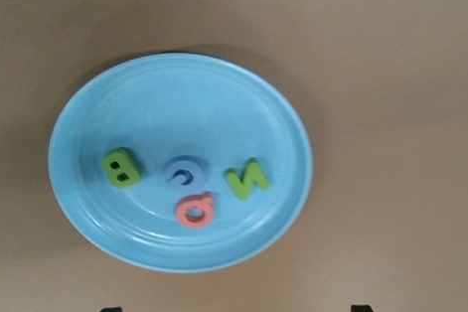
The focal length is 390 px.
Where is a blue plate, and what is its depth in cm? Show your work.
Location: (166, 110)
Endpoints: (49, 162), (311, 162)
Size in pixels = 311 - 49 = 262 px
Actual size ≈ 19.3 cm
Distance = focal length * actual size / size in pixels = 390 * 19.3 / 262 = 28.7 cm
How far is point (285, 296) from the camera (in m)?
0.42
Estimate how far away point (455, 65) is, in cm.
29.9
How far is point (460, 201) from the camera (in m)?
0.38
